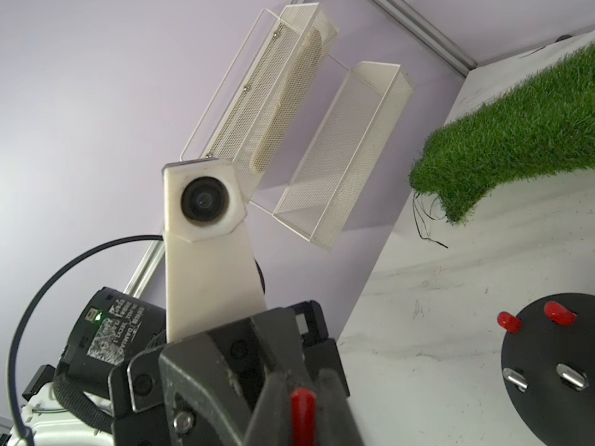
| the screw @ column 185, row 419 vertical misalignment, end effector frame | 5.1cm down. |
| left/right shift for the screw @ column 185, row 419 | 4.4cm to the left. |
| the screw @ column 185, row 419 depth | 14.1cm. |
